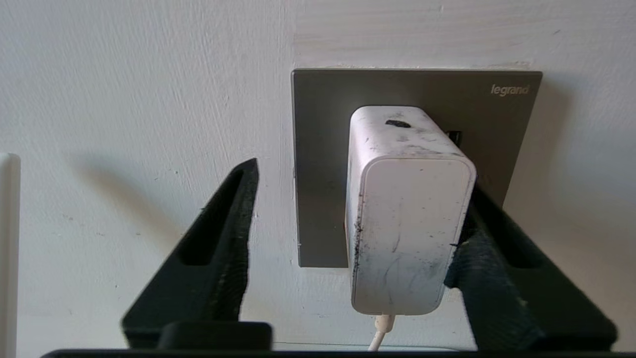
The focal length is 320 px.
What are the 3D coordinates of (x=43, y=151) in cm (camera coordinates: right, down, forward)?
(-11.7, -1.3, 13.7)

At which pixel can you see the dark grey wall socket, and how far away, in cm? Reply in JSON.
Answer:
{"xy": [322, 149], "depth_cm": 12.4}

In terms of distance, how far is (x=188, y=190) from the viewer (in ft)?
0.473

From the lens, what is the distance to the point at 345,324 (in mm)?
183

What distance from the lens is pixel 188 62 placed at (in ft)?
0.392

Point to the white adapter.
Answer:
[407, 209]

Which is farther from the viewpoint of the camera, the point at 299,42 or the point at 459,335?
the point at 459,335

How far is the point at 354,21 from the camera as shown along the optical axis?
112 millimetres

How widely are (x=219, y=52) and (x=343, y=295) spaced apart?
0.129 m

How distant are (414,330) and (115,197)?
169 millimetres

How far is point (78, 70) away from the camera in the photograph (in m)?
0.121

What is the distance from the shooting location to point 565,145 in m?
0.132

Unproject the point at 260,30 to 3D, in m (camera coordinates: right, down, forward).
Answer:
(-0.020, -0.054, 0.114)

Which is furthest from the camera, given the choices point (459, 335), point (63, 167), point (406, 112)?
point (459, 335)

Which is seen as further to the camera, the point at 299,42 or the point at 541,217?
the point at 541,217

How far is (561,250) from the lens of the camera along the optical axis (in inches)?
6.11

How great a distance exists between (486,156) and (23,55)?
177mm

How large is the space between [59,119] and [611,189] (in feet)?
0.773

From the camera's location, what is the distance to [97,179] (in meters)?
0.142
